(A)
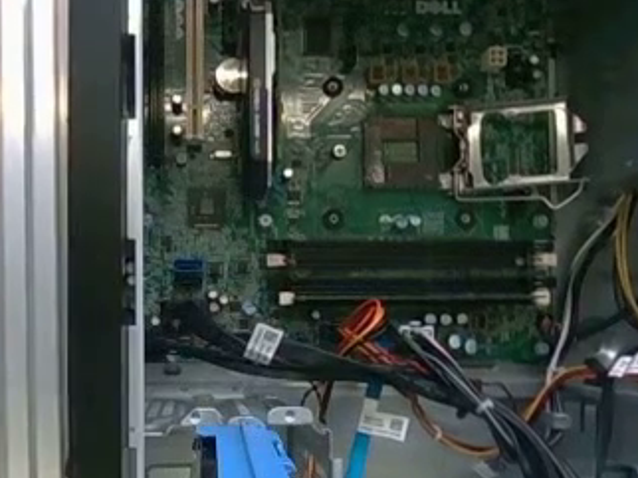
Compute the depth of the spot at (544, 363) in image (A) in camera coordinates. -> Roughly 18.3 inches
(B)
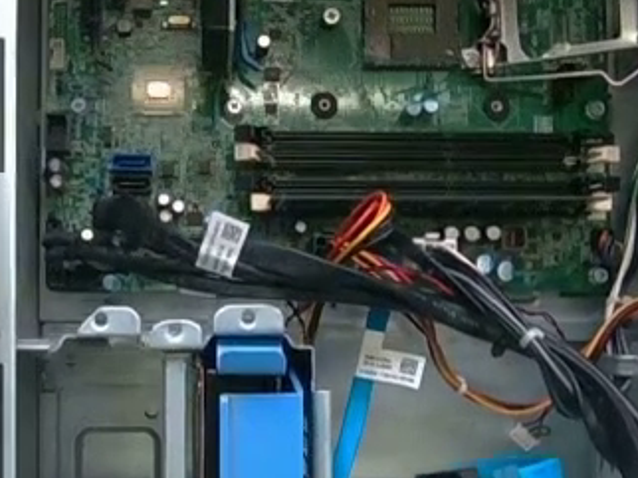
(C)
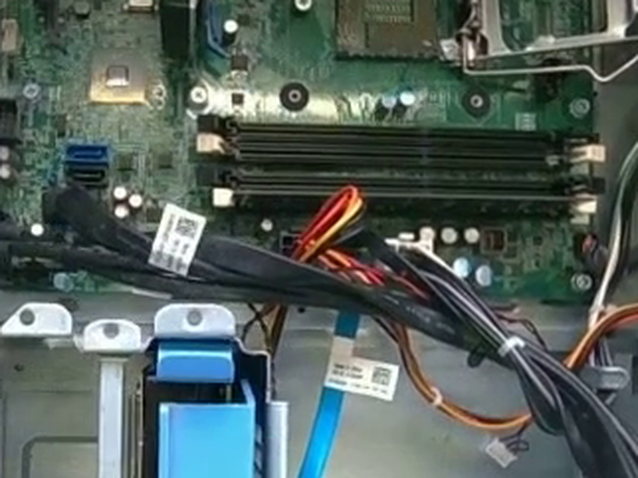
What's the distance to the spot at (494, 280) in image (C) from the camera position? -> Roughly 13.0 inches
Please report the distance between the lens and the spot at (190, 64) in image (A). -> Roughly 17.1 inches
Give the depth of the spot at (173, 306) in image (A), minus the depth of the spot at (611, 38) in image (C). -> 2.8 inches
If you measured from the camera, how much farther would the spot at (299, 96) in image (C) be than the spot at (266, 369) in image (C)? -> Roughly 5.7 inches
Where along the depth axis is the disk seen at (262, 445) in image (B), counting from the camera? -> Roughly 7.5 inches
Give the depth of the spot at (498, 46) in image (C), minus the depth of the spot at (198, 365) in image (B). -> 5.4 inches
